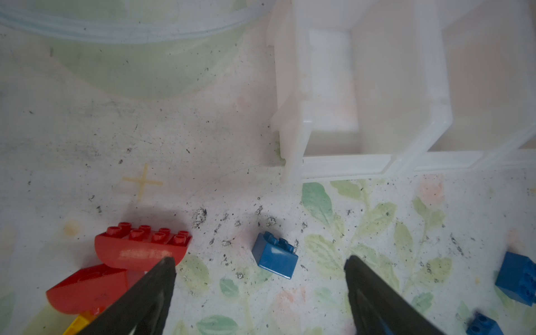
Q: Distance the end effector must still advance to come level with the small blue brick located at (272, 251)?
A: 47 millimeters from the fingertips.
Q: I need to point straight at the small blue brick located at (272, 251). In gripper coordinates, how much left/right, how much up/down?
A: Go 9 millimeters right and 46 millimeters down.
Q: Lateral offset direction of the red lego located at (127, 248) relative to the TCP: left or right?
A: Left, I think.
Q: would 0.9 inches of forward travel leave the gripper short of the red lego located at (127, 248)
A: Yes.
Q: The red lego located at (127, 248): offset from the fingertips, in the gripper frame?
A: It's 99 millimeters left, 28 millimeters down and 35 millimeters forward.
